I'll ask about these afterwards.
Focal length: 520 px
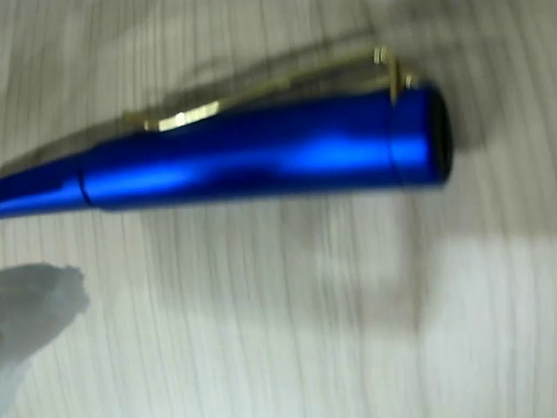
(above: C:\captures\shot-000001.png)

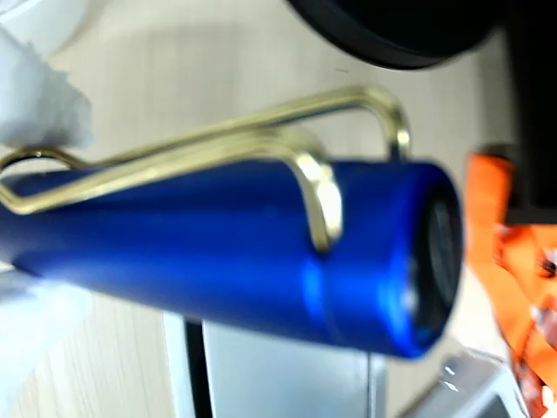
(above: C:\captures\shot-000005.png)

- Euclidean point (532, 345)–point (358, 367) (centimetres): 15.1
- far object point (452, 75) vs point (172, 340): point (452, 75)
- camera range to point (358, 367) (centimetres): 27.2
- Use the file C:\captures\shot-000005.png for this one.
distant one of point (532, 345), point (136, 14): point (532, 345)
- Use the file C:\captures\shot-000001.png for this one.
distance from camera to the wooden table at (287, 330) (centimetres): 7.8
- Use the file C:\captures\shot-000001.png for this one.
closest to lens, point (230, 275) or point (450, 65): point (450, 65)
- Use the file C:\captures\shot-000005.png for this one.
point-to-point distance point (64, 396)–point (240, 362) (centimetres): 9.3
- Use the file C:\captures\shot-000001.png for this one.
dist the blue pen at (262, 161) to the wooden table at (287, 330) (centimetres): 2.7
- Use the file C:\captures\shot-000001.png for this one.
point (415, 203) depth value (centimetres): 6.6
